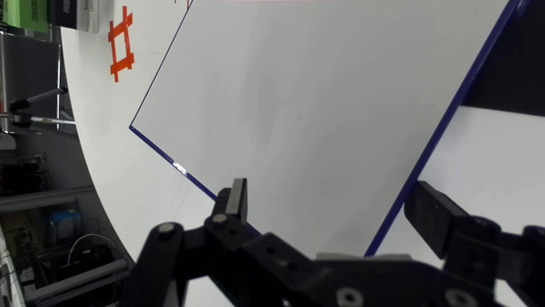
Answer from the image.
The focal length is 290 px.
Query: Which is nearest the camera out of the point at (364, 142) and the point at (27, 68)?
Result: the point at (364, 142)
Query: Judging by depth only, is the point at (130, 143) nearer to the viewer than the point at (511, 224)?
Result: no
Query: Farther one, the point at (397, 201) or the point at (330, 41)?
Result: the point at (330, 41)
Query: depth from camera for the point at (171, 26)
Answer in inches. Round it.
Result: 17 inches
